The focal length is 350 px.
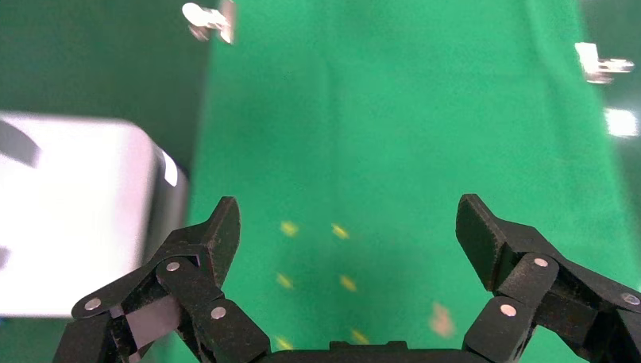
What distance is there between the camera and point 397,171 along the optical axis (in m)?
0.434

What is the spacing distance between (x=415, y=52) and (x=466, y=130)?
0.431ft

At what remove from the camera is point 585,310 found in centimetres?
9.1

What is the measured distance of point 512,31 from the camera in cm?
49.9

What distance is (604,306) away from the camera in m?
0.087

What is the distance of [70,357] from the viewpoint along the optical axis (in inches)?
2.86

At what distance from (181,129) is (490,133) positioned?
408 millimetres

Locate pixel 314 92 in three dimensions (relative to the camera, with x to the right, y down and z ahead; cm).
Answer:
(-0.8, -11.8, 46.1)

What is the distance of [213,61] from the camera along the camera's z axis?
472 mm

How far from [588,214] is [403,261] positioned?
245 mm

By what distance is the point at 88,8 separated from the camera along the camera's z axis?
519mm

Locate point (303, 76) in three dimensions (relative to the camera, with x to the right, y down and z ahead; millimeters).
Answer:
(-23, -140, 466)

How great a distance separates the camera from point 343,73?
0.469m

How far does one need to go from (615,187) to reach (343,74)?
0.382 metres

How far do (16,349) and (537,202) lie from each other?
636 millimetres

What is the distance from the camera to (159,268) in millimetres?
100

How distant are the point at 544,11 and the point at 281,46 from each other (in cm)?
39.7

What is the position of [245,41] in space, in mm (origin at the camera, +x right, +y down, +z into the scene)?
(-102, -192, 479)
